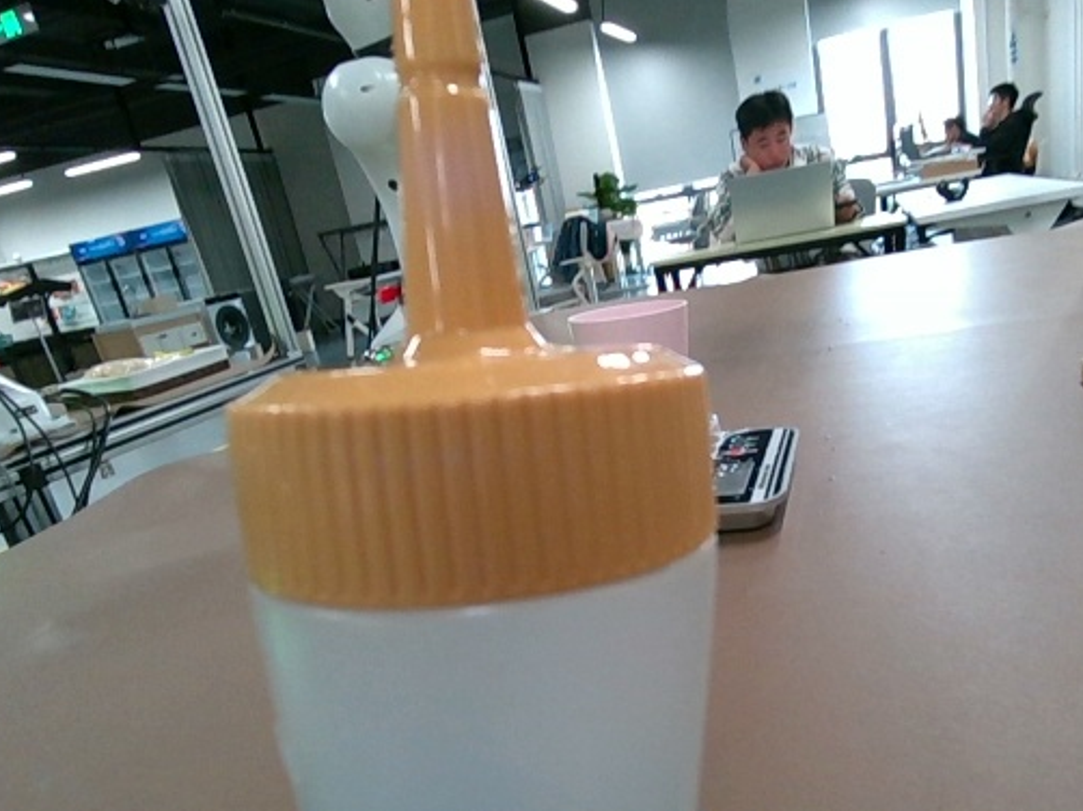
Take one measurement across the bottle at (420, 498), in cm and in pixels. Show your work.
True size: about 4.6 cm
Endpoints: (238, 498), (713, 498)
Size in the image = 713 - 238 = 475 px
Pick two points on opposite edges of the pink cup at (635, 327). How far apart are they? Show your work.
True size: about 7.1 cm
Endpoints: (570, 327), (687, 327)
Size in the image = 687 - 570 = 117 px
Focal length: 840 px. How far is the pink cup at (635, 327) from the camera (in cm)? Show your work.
Distance = focal length * true size / size in the image = 840 * 7.1 / 117 = 51.0 cm
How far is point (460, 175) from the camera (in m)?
0.086
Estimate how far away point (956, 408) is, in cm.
61.7
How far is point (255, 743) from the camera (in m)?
0.352
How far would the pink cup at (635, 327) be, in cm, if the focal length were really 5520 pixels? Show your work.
Distance = focal length * true size / size in the image = 5520 * 7.1 / 117 = 335.0 cm
